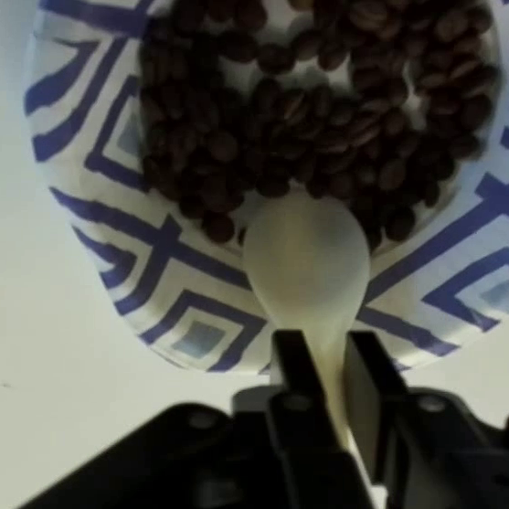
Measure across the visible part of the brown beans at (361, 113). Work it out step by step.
Physical size: about 9.4 cm
Endpoints: (140, 113), (492, 113)
Apparent size = 492 - 140 = 352 px
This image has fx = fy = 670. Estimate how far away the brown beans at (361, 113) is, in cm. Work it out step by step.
Depth = focal length * physical size / apparent size = 670 * 9.4 / 352 = 17.9 cm
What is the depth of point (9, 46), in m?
0.177
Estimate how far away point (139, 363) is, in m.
0.231
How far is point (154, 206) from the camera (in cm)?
18.1
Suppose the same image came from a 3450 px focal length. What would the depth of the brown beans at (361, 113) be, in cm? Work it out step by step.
Depth = focal length * physical size / apparent size = 3450 * 9.4 / 352 = 92.1 cm
